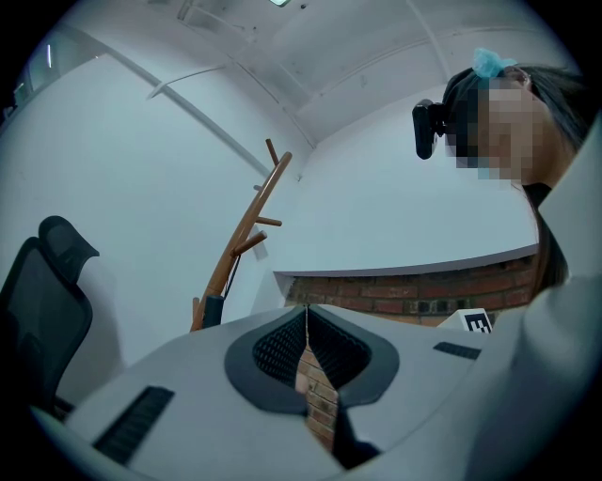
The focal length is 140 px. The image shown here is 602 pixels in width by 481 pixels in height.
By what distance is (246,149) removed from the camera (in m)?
0.935

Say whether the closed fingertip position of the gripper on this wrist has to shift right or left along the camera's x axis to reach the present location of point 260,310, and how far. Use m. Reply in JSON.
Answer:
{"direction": "left", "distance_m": 0.238}

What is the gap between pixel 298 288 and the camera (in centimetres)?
82.2

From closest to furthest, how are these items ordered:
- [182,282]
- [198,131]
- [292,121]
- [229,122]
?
[182,282] → [198,131] → [229,122] → [292,121]

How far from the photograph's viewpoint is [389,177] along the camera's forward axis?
24.04 inches

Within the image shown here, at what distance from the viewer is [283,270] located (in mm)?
779

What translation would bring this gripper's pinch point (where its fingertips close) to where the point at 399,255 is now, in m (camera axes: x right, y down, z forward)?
(0.320, 0.001, 0.308)

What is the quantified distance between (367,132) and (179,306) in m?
1.793

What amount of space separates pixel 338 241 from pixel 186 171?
936mm

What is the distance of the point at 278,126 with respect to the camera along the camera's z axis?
1.227 meters

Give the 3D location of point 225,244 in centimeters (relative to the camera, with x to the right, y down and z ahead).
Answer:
(-45.3, 3.6, 78.8)

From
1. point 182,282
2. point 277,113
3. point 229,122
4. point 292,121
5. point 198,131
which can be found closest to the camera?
point 182,282

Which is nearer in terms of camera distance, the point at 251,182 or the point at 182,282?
the point at 182,282

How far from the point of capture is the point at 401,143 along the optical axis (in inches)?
26.17

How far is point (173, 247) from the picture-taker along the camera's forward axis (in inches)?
22.59

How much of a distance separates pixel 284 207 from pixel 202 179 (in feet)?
1.906

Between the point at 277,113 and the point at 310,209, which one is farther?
the point at 277,113

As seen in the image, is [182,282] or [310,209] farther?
[310,209]

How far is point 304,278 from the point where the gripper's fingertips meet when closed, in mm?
749

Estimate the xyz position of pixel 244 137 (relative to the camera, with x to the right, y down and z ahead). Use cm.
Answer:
(-44.5, -79.2, 92.6)

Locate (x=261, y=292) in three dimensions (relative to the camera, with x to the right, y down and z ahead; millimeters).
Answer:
(-223, 307, 761)

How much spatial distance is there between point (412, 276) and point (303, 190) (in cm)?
98.9

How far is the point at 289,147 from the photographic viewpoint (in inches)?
50.98

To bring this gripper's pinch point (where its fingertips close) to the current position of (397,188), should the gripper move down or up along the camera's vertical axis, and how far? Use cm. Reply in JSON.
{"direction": "up", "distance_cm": 28.2}

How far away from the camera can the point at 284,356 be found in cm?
7.4

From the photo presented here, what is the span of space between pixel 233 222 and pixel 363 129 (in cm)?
140.2

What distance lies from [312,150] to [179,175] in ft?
4.872
